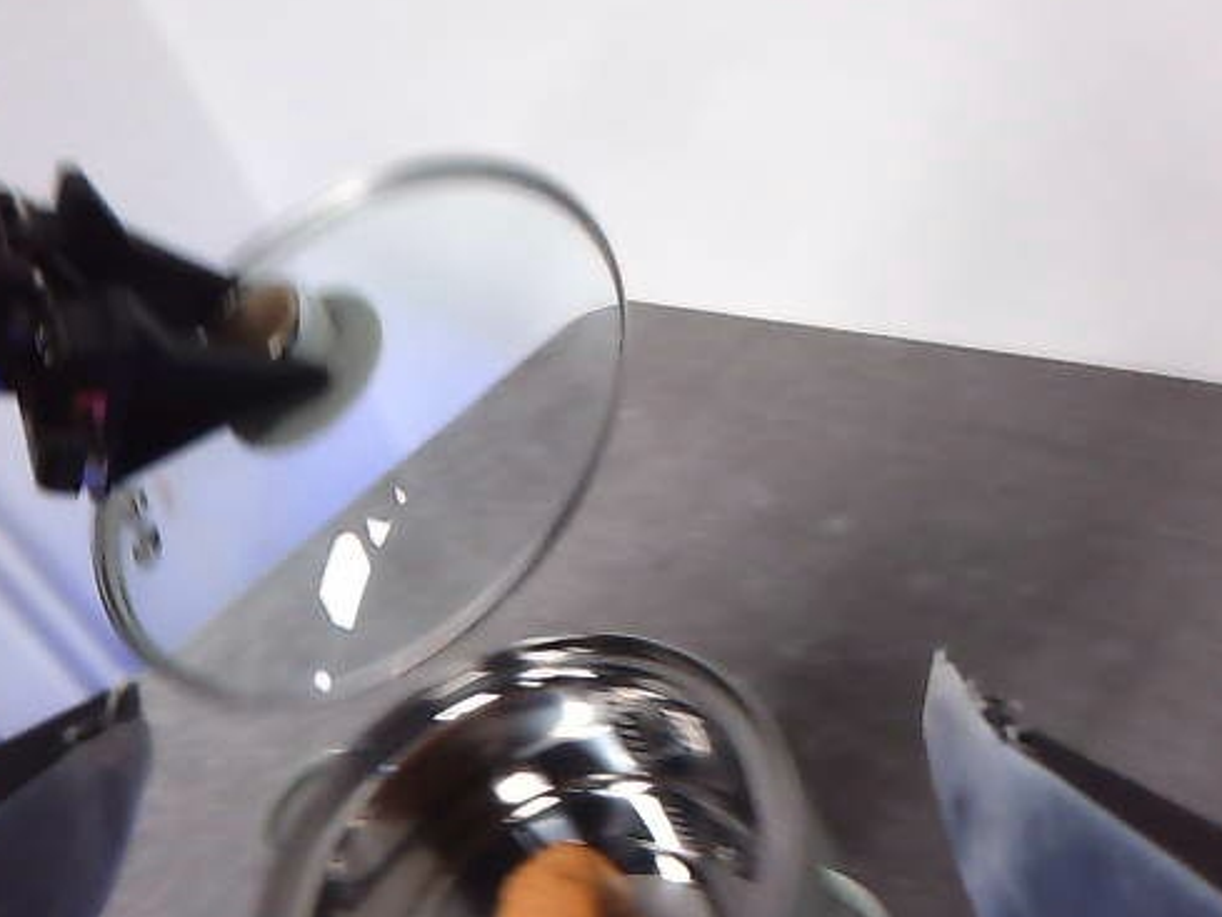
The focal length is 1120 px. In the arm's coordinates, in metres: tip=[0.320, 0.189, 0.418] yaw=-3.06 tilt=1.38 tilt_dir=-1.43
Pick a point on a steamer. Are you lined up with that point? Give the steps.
Steamer: pixel (790, 840)
Where the gripper would land if it went straight down: below the image
Error right in the image ≈ 0.018 m
Error up in the image ≈ 0.182 m
Image right, in the arm's axes = (cos(yaw), sin(yaw)) = (cos(-3.06), sin(-3.06)) = (-0.997, -0.082)
Image up, in the arm's axes = (-sin(yaw), cos(yaw)) = (0.082, -0.997)
Move = error right · image right + error up · image up = 0.018 · (-0.997, -0.082) + 0.182 · (0.082, -0.997) = (-0.003, -0.183) m
Target = tip + move = (0.320, 0.189) + (-0.003, -0.183) = (0.317, 0.006) m
Distance to move = √((-0.003)² + (-0.183)²) = 0.183 m
Lined up (within 0.02 m)? 0.183 ≥ 0.02, so no
